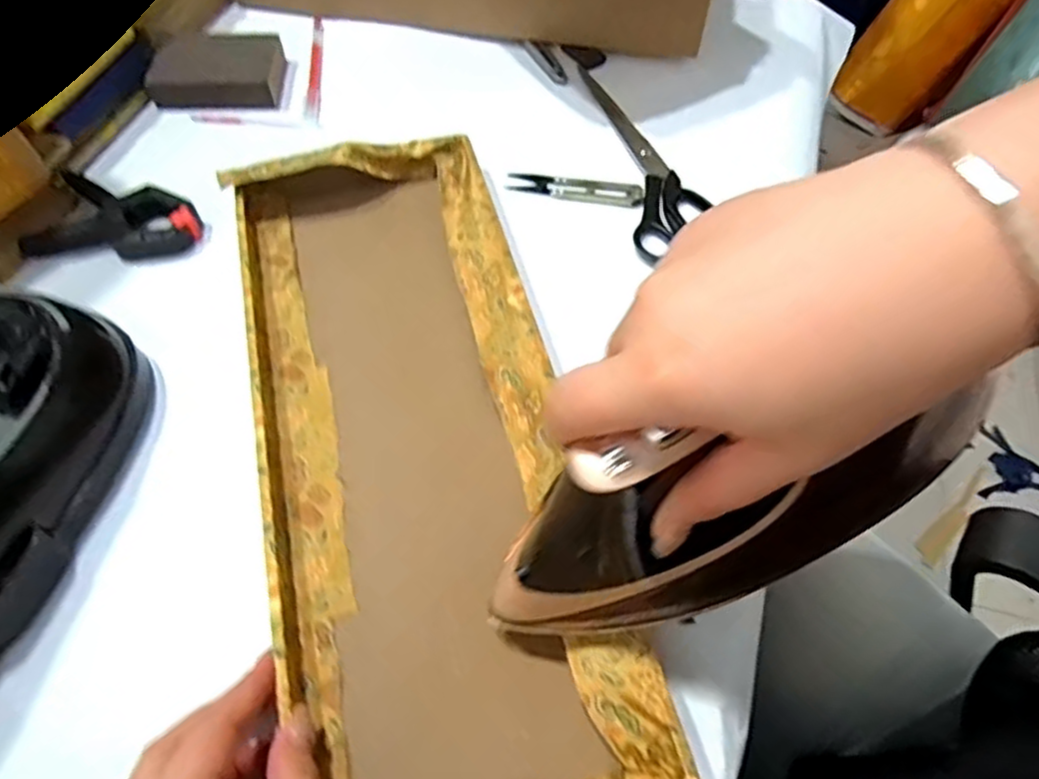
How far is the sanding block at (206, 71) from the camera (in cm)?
56.0
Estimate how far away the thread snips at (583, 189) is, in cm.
51.1
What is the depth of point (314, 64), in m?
0.589
